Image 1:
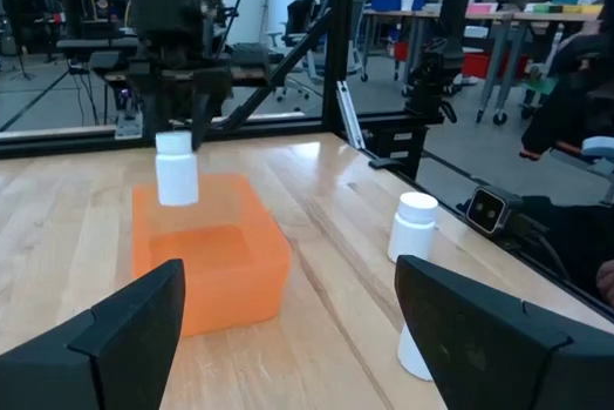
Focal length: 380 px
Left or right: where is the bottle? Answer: left
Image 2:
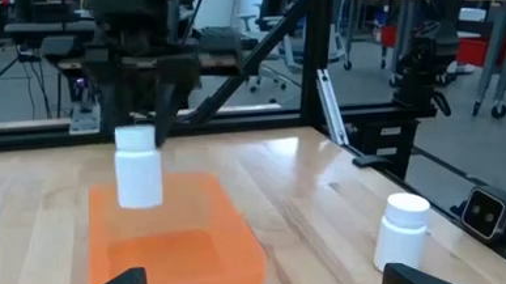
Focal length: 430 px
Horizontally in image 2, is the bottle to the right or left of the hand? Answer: left
